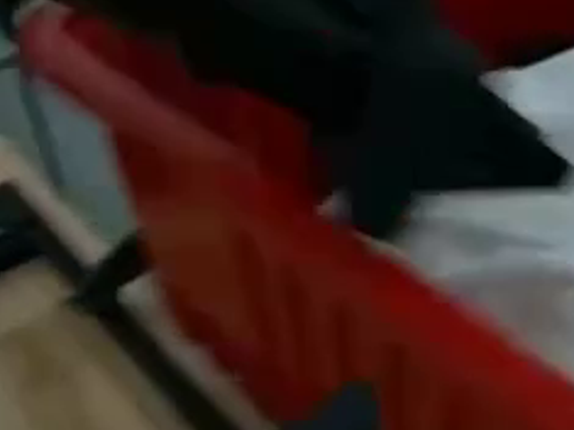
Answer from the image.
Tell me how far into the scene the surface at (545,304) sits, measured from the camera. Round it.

37 cm

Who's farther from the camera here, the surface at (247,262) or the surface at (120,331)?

the surface at (120,331)

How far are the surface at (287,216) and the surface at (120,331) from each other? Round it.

34 cm

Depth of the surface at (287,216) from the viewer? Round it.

28 cm

